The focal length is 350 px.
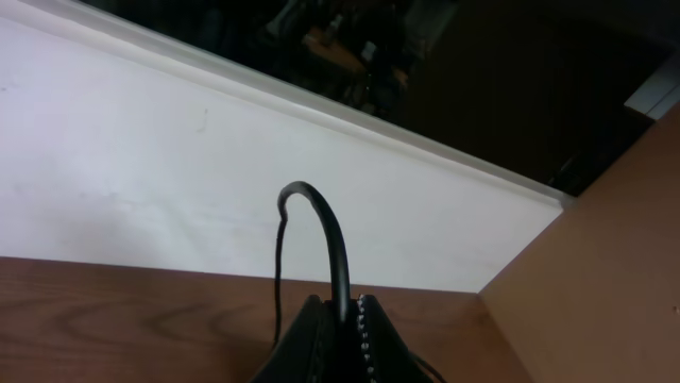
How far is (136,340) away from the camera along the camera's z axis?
19.57 inches

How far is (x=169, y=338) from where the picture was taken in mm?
522

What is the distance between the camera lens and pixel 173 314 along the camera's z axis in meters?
0.553

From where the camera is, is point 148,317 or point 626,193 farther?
point 626,193

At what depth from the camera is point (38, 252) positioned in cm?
50.8

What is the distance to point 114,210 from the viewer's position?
498 millimetres

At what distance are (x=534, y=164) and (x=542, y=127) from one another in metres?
0.102

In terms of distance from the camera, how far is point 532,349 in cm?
89.0

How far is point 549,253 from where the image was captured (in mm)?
902

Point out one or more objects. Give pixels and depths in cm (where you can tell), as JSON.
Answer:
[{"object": "black cable", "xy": [332, 230]}, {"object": "white wall", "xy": [213, 182], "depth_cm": 51.7}, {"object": "wooden side panel", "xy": [605, 265], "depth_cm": 79.3}]

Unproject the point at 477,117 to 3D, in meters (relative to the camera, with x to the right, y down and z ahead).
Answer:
(0.336, -0.185, 0.856)

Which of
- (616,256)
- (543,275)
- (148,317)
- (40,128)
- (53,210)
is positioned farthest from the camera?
(543,275)

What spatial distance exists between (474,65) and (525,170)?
35.1 cm

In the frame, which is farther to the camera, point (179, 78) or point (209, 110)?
point (209, 110)

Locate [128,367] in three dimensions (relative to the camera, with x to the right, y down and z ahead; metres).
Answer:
(-0.293, 0.240, 0.466)

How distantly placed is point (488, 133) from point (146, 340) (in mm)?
851

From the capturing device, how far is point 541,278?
908mm

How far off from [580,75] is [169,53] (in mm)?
935
